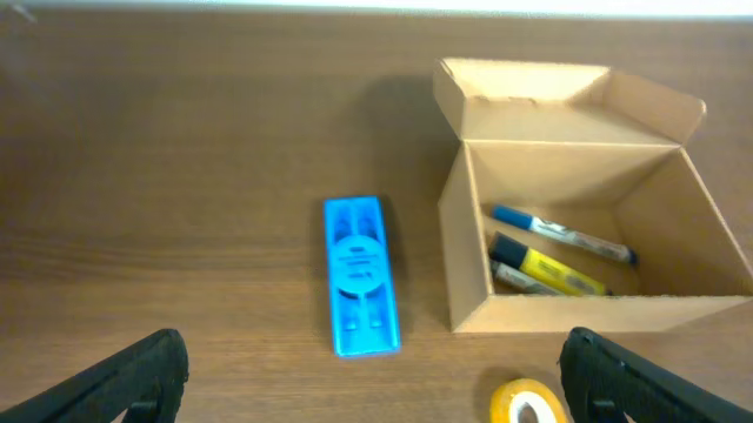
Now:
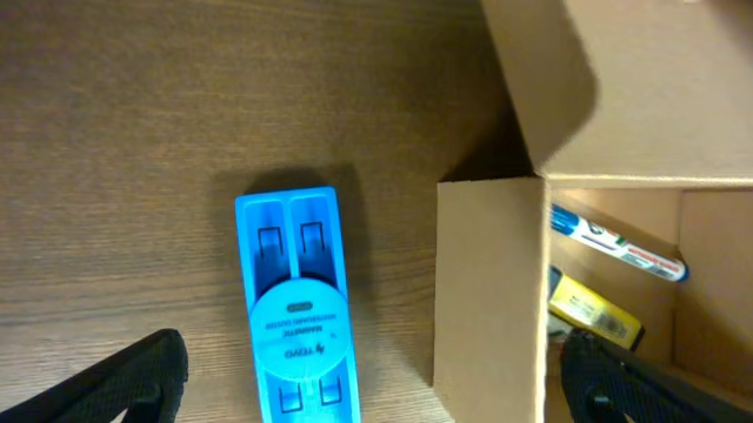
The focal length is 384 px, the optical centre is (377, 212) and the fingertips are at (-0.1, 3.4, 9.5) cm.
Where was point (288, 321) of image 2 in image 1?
[350, 257]
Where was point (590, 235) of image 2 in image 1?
[542, 225]
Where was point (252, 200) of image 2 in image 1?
[333, 201]
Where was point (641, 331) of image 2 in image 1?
[607, 291]
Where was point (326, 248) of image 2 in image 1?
[373, 226]
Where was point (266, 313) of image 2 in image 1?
[338, 251]
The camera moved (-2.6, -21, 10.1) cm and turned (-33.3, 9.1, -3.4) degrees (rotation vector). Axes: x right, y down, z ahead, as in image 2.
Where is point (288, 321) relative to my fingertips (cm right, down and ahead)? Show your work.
In image 1: (350, 257)
Lens distortion: small
Without the rotation = (350, 257) rotated by (33.3, -9.1, 3.4) degrees = (283, 13)
Parallax in y = 13 - 321 = -308 px
Pixels from centre = 13 - 212 = -199 px
Depth = (focal length · move down - pixels from centre · move ahead) / parallax = (384 · (-21) - (-199) · 10.1) / (-308) = (-8064 - (-2009.9)) / (-308) = -6054.1 / (-308) = 19.7 cm
Right of the camera = (x - centre x) · depth / focal length = (288 - 377) · 19.7 / 384 = -4.6 cm
Down from the camera = (y - centre y) · depth / focal length = (321 - 212) · 19.7 / 384 = 5.6 cm
From the fingertips = (right, down, depth) - fingertips = (-4.6, 5.6, 19.7) - (-0.1, 3.4, 9.5) = (-4.5, 2.2, 10.2) cm
Between the fingers? no
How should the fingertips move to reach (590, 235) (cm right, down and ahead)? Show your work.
In image 1: (542, 225)
Lens distortion: small
Without the rotation = (542, 225) rotated by (33.3, -9.1, 3.4) degrees = (498, -6)
Parallax in y = -6 - 235 = -241 px
Pixels from centre = -6 - 212 = -218 px
Depth = (focal length · move down - pixels from centre · move ahead) / parallax = (384 · (-21) - (-218) · 10.1) / (-241) = (-8064 - (-2201.8)) / (-241) = -5862.2 / (-241) = 24.3 cm
Right of the camera = (x - centre x) · depth / focal length = (590 - 377) · 24.3 / 384 = 13.5 cm
Down from the camera = (y - centre y) · depth / focal length = (235 - 212) · 24.3 / 384 = 1.5 cm
From the fingertips = (right, down, depth) - fingertips = (13.5, 1.5, 24.3) - (-0.1, 3.4, 9.5) = (13.6, -1.9, 14.8) cm
Between the fingers? no
